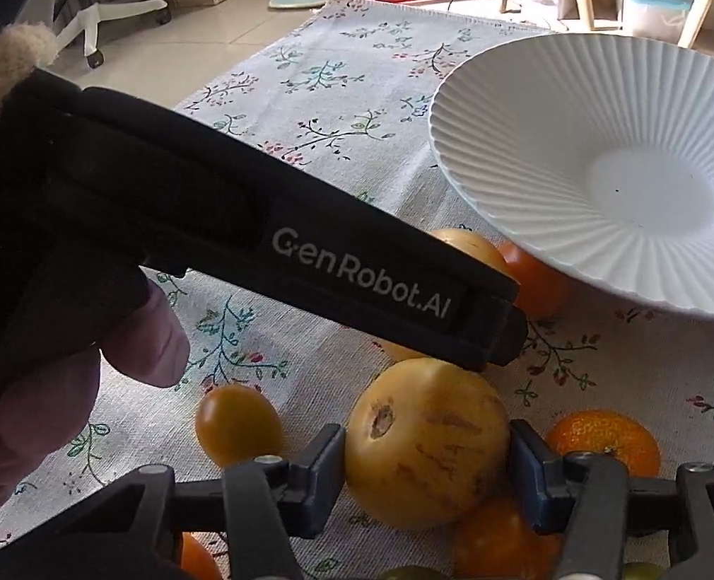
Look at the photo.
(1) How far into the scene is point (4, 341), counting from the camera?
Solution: Approx. 7.4 cm
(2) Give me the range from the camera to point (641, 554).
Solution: Approx. 12.6 cm
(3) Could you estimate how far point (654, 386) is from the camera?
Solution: Approx. 16.2 cm
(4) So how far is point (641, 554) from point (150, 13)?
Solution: Approx. 202.0 cm
